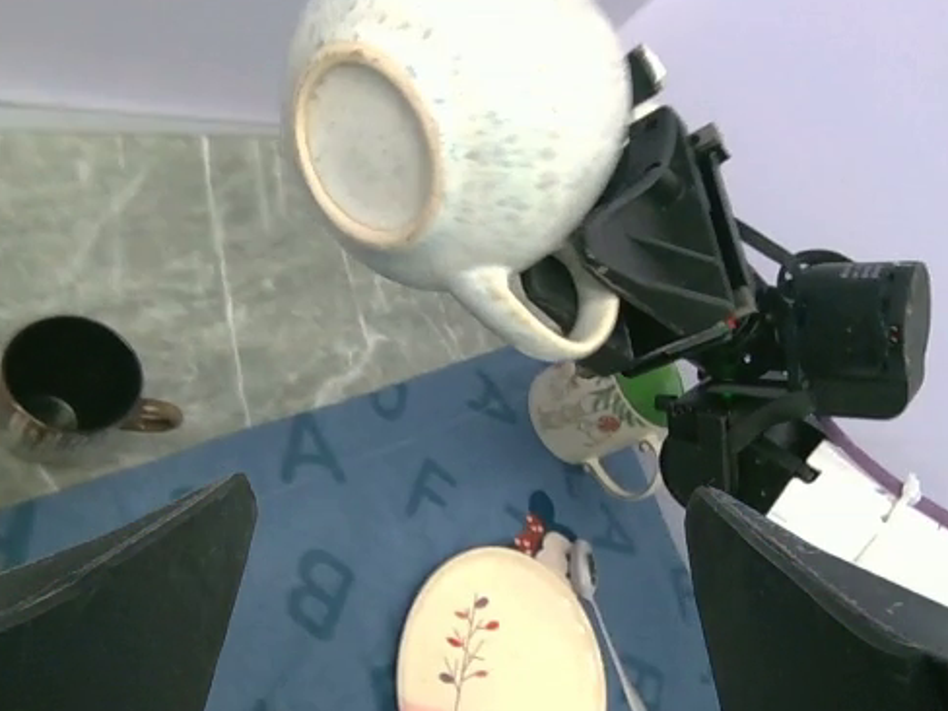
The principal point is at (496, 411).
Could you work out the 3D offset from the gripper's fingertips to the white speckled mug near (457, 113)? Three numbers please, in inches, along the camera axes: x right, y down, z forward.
(-0.1, -3.6, 1.5)

